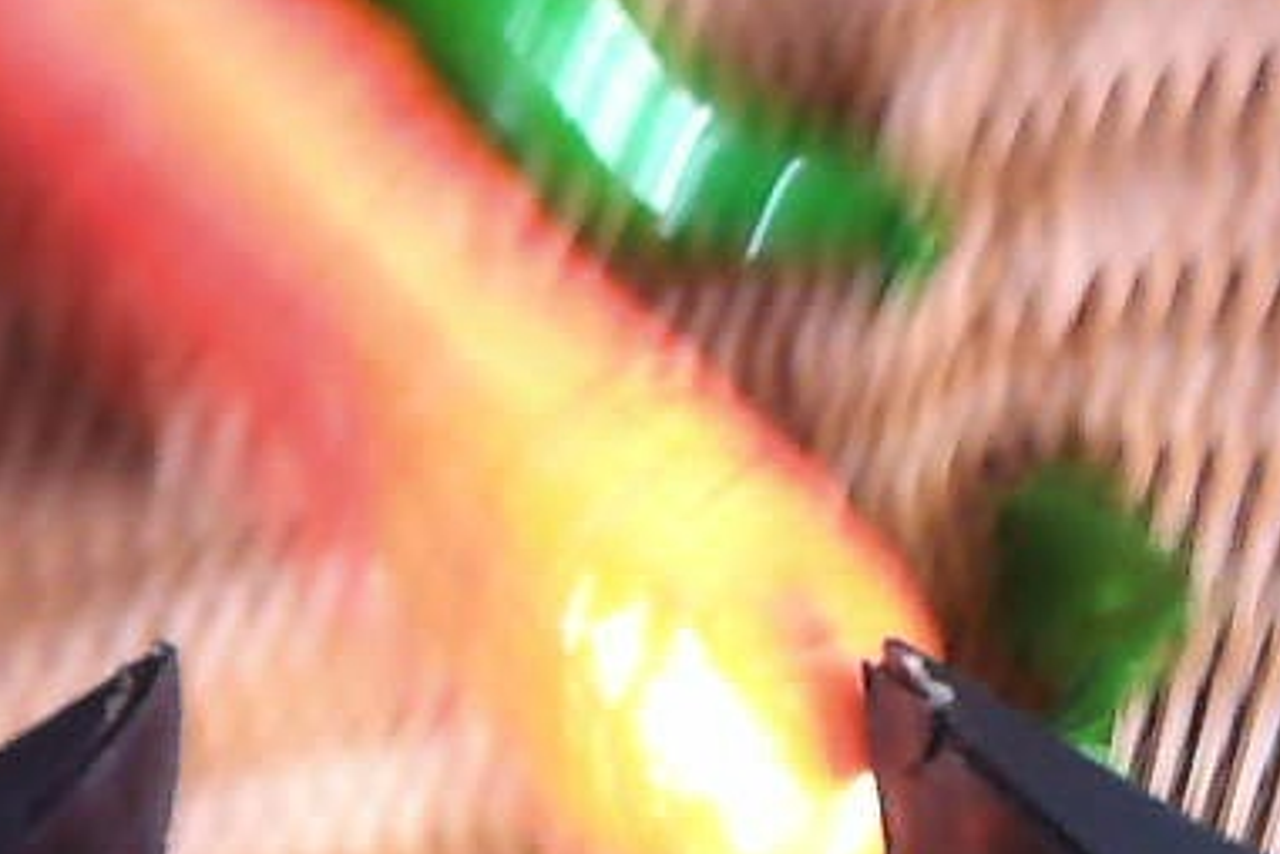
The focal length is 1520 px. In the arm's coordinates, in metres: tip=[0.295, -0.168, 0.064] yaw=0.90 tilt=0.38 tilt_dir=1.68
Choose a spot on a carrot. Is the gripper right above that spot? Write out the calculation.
Carrot: at (438, 391)
Where the gripper would land: (411, 607)
Offset right in the image: about -0.005 m
Offset up in the image: about 0.028 m
Image right, in the arm's axes = (cos(yaw), sin(yaw)) = (cos(0.90), sin(0.90)) = (0.622, 0.783)
Image up, in the arm's axes = (-sin(yaw), cos(yaw)) = (-0.783, 0.622)
Move = offset right * image right + offset up * image up = -0.005 * (0.622, 0.783) + 0.028 * (-0.783, 0.622) = (-0.025, 0.014) m
Target = tip + move = (0.295, -0.168) + (-0.025, 0.014) = (0.270, -0.154) m
Distance to move = sqrt((-0.025)^2 + 0.014^2) = 0.029 m
Lined up (within 0.02 m)? 0.029 >= 0.02, so no
